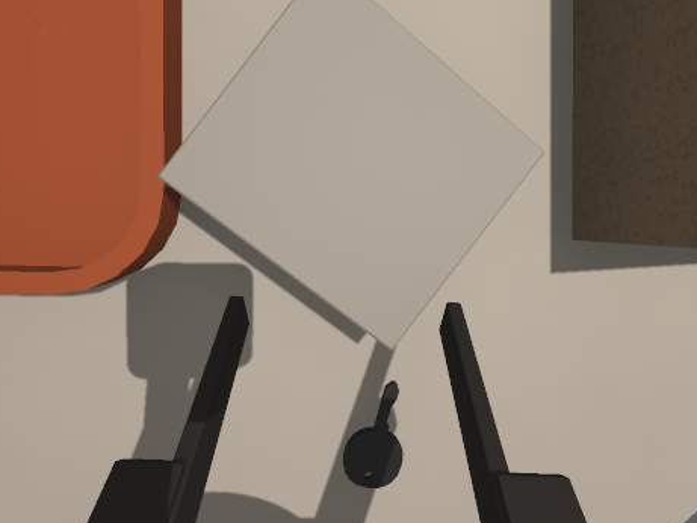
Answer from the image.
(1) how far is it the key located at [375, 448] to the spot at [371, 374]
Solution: The estimated distance from the spot at [371, 374] to the key located at [375, 448] is 1.2 in.
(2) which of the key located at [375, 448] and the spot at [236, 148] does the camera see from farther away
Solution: Measured from the camera, the farther of the key located at [375, 448] and the spot at [236, 148] is the key located at [375, 448].
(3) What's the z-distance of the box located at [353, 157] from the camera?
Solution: The box located at [353, 157] lies at roughly 4.7 in from the camera.
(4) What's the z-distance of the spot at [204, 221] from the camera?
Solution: From where the picture was taken, the spot at [204, 221] is about 5.9 in away.
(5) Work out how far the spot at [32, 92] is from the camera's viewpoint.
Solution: The spot at [32, 92] sits 5.3 in from the camera.
